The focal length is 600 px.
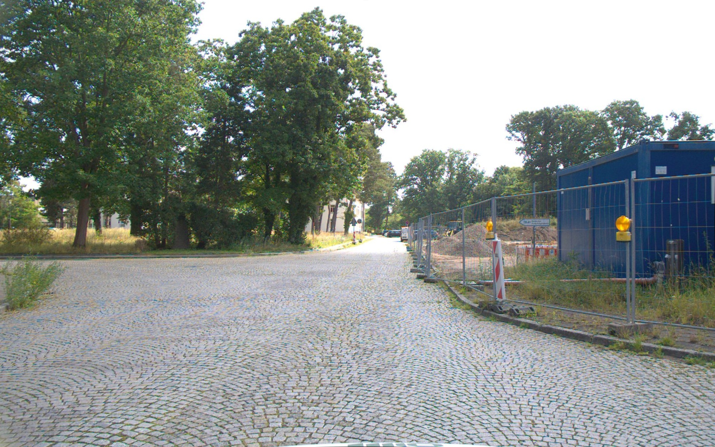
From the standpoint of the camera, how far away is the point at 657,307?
10514mm

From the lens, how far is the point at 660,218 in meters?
11.7

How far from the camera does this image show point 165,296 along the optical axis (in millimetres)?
14455

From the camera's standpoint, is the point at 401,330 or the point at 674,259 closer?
the point at 401,330

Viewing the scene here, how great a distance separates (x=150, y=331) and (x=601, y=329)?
7.05 m

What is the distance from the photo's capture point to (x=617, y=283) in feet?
39.6

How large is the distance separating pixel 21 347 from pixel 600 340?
310 inches

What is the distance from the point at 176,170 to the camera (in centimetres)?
4198

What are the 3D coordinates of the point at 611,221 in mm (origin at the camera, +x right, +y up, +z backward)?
(5602, -42, -13573)

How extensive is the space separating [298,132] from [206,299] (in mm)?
28405

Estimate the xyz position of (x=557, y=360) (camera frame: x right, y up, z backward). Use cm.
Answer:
(236, -163, -729)

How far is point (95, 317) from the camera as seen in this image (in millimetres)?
11043

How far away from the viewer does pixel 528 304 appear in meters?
12.2

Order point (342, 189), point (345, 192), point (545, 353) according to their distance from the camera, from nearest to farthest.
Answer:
point (545, 353) → point (345, 192) → point (342, 189)

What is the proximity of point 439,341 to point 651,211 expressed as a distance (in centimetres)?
580

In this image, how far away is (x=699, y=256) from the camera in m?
11.7

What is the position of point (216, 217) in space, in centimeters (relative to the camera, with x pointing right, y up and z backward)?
(-1024, 17, -4194)

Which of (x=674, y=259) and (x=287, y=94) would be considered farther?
(x=287, y=94)

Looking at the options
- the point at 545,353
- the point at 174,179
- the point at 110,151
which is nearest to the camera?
the point at 545,353

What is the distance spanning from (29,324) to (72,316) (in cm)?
90

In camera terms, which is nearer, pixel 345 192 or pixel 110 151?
pixel 110 151

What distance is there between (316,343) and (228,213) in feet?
117

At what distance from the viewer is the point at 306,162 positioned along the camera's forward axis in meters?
40.7
